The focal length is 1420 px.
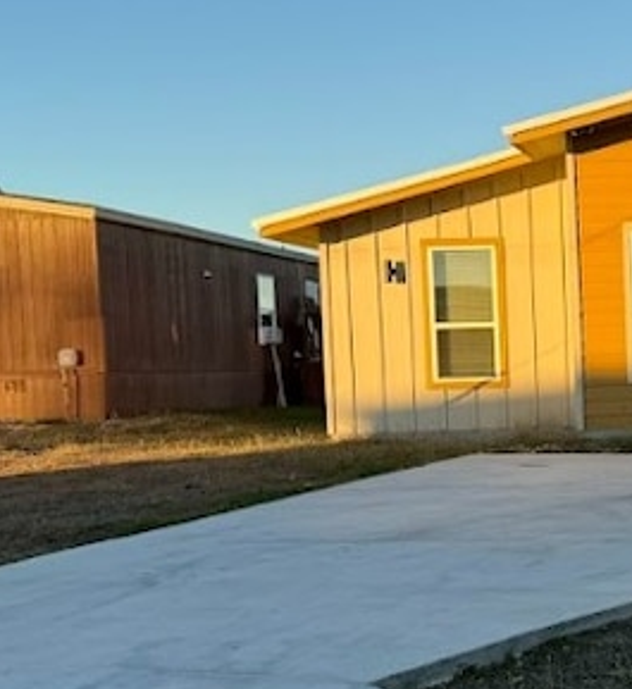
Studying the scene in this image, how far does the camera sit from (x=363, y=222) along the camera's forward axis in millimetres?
14174

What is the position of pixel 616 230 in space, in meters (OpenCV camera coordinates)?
(2.80, -1.07, 13.09)

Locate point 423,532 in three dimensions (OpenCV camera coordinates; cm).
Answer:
(61, 107, 800)

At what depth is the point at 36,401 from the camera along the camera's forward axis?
21480 millimetres

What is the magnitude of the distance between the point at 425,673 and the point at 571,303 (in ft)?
29.2

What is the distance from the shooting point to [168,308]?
2349 cm

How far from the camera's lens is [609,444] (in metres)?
12.9

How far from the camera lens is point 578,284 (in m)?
13.1

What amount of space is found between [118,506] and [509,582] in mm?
4224

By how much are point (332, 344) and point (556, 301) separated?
2.30m

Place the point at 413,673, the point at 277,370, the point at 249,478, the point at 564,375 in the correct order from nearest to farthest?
the point at 413,673
the point at 249,478
the point at 564,375
the point at 277,370

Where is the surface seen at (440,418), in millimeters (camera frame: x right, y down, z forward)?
(1252, 745, 14231)

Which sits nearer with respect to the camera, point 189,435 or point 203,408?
point 189,435

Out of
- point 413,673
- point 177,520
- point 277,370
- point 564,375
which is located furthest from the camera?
point 277,370

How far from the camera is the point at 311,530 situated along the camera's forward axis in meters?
8.30

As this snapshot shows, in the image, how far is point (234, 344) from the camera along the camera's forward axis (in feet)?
85.0

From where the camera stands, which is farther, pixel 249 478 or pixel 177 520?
pixel 249 478

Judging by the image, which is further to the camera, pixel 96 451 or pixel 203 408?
pixel 203 408

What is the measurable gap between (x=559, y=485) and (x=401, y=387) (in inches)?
175

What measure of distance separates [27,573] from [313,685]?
112 inches

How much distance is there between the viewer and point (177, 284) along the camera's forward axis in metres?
23.9

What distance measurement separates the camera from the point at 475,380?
46.3ft

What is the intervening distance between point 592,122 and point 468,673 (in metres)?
8.57
